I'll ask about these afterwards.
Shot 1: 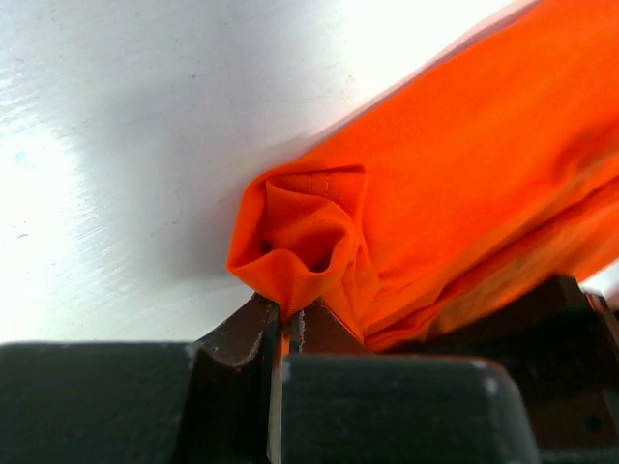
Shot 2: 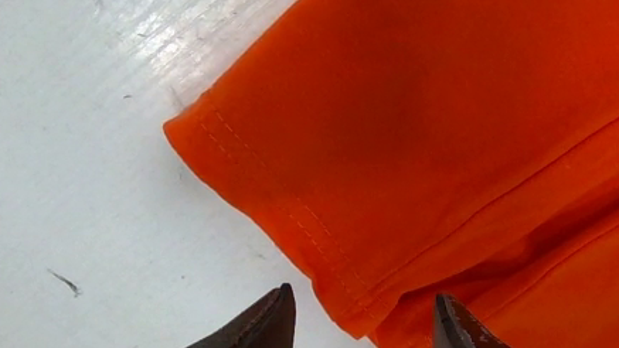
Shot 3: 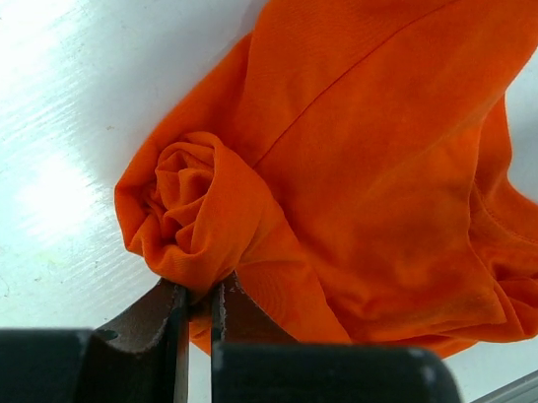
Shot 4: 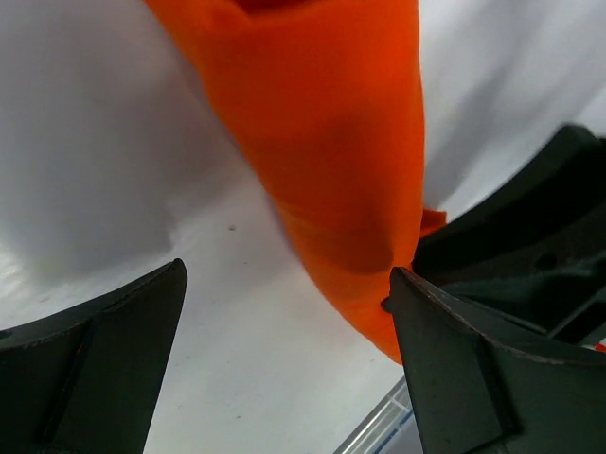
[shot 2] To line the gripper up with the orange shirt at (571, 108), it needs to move 64mm to the right.
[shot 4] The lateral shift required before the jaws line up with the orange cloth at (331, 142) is 16mm to the right.
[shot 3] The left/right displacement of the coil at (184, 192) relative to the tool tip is 7mm to the left.
